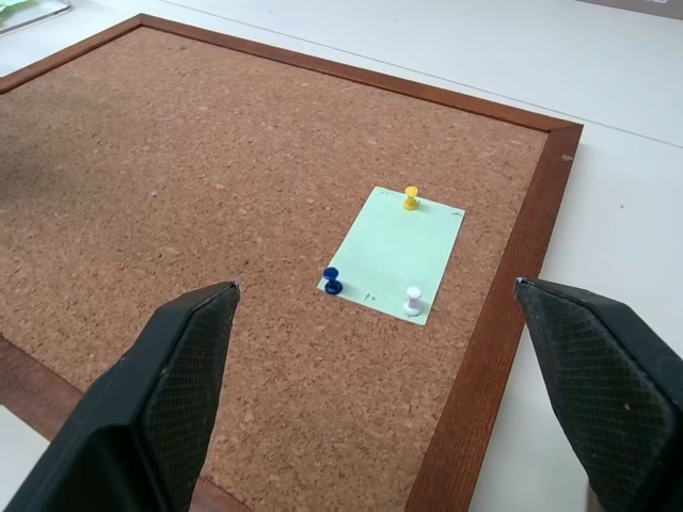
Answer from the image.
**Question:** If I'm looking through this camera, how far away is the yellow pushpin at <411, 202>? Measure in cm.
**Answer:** 21.8 centimetres

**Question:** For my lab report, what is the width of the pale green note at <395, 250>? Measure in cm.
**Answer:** 5.0 centimetres

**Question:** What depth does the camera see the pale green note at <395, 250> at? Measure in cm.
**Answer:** 20.3 centimetres

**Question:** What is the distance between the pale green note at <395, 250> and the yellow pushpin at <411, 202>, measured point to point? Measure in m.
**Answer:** 0.031 metres

